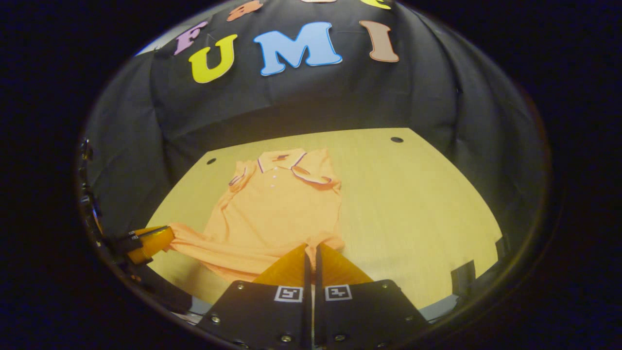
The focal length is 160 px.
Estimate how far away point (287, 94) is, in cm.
57.0
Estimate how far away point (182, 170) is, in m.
0.73
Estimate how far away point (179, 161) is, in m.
0.70
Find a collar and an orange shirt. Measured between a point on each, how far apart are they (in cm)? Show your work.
Collar: pixel (284, 159), depth ≈ 50.5 cm
Orange shirt: pixel (275, 213), depth ≈ 33.0 cm
Difference across the image ≈ 15.8 cm
Depth difference = 50.5 − 33.0 = 17.5 cm
Distance = √(difference across the image² + depth difference²) = √(15.8² + 17.5²) = 23.6 cm
